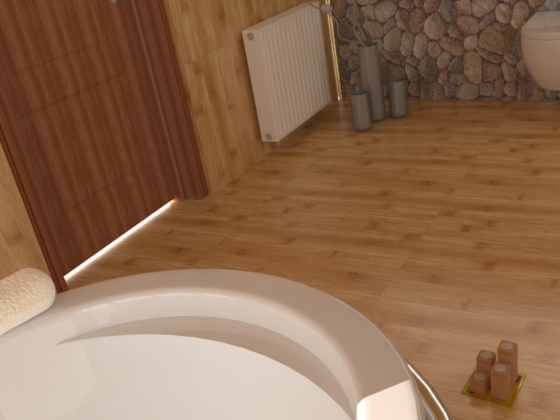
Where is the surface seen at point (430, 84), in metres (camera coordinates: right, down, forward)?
(0.93, -0.78, 4.11)

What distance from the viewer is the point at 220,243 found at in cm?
287

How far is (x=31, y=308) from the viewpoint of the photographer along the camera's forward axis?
117 centimetres

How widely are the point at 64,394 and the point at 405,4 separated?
335 centimetres

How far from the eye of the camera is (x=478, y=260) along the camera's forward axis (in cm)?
241

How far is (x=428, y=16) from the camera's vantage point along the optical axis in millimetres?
3927

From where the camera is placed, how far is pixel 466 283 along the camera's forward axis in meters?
2.29

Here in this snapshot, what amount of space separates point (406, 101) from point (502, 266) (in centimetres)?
180

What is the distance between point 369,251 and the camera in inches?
102

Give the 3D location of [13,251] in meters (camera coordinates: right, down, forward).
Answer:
(-0.94, 0.15, 2.39)

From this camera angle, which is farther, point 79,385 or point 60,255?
point 60,255

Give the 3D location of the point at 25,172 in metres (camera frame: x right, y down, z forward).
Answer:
(-0.97, -0.14, 2.59)

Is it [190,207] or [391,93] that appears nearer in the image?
[190,207]

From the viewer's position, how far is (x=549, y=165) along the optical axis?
3037mm

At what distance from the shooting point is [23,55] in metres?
2.55

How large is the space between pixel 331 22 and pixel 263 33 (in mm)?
988

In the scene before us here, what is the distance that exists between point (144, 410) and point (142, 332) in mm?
196

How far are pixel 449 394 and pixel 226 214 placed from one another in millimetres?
1578

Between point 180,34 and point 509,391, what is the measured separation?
2119mm

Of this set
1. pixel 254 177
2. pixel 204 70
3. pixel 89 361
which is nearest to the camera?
pixel 89 361

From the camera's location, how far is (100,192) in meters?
2.94

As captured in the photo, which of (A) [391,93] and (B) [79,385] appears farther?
(A) [391,93]

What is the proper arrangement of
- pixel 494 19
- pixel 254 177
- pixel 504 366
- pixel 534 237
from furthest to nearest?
1. pixel 494 19
2. pixel 254 177
3. pixel 534 237
4. pixel 504 366
